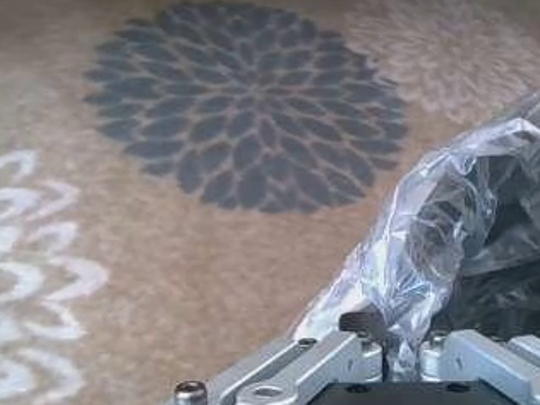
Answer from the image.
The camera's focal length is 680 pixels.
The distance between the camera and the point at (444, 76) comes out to 36.2 in.
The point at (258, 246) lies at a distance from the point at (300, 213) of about 2.6 in.
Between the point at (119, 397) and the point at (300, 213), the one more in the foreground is the point at (119, 397).
